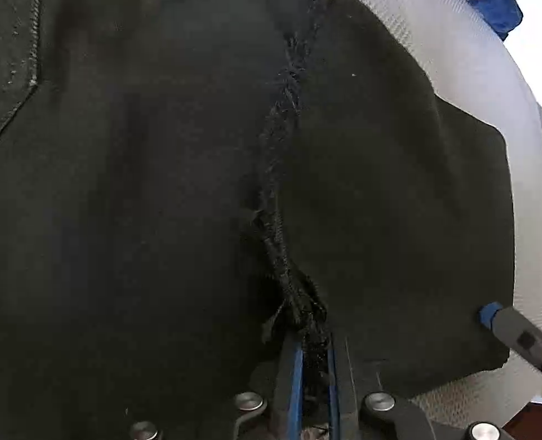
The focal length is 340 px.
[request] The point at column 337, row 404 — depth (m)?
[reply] 0.077 m
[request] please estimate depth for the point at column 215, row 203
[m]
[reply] 0.127 m
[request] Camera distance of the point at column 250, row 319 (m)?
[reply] 0.129 m
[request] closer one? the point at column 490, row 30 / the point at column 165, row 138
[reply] The point at column 165, row 138
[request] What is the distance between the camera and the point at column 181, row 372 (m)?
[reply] 0.112 m
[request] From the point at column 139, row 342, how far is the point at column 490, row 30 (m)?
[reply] 0.627 m
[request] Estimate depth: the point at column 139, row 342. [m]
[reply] 0.106 m
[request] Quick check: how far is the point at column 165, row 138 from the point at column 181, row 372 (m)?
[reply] 0.084 m
